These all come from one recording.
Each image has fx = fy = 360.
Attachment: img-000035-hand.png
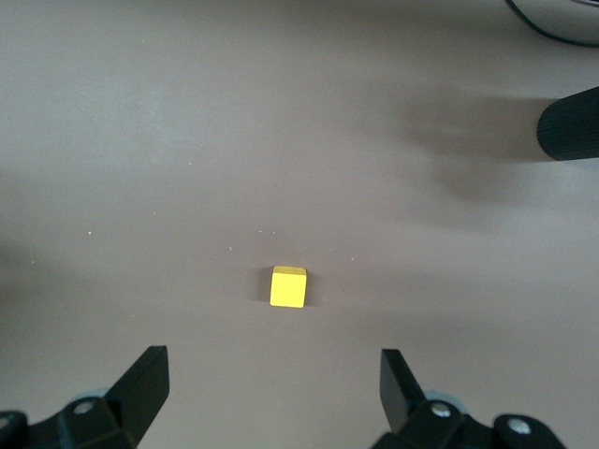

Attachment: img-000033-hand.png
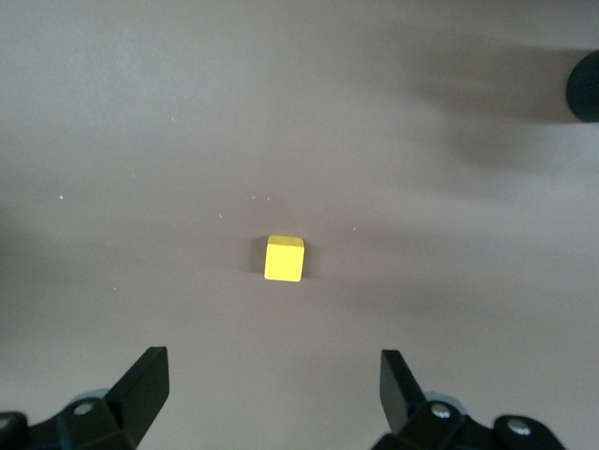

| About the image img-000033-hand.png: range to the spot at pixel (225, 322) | 55.1 cm |
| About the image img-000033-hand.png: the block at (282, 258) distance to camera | 48.2 cm |
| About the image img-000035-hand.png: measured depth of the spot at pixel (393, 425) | 12.6 cm |
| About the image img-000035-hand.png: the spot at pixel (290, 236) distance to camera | 56.8 cm |
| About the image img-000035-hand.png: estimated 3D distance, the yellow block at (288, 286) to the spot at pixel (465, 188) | 31.5 cm |
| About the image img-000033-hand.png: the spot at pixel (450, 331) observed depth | 57.2 cm |
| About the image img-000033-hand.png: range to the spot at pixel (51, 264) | 51.8 cm |
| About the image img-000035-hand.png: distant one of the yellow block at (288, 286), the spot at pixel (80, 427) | the yellow block at (288, 286) |
